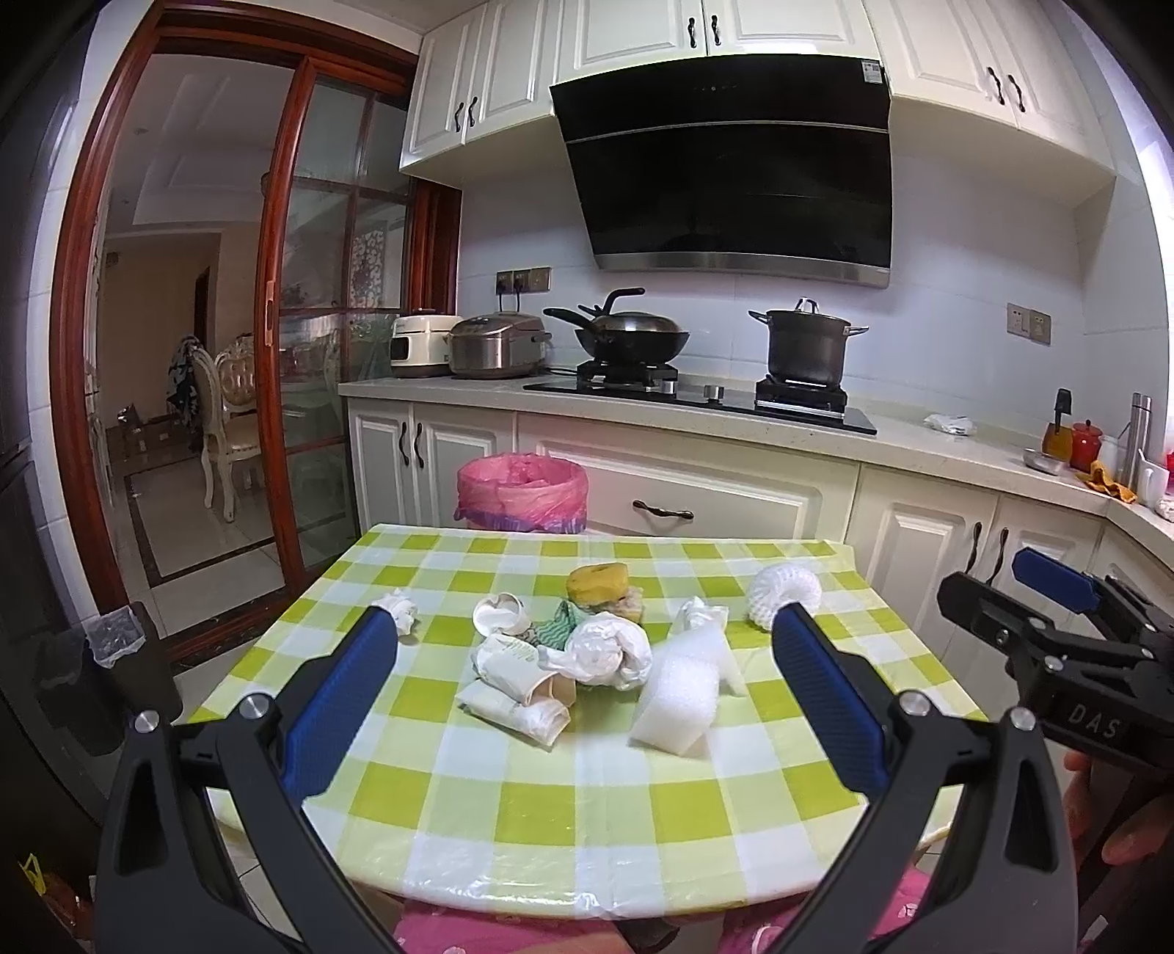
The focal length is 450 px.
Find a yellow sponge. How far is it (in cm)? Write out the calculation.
Pixel: (596, 584)
Opposite edges: (566, 590), (627, 580)
Apparent size = √((627 − 566)² + (590 − 580)²) = 62 px
Real size ≈ 6.8 cm
Depth = focal length × real size / apparent size = 450 × 6.8 / 62 = 49.4 cm
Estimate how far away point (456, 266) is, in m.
1.754
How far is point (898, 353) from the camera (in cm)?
104.5
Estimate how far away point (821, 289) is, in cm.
112.0
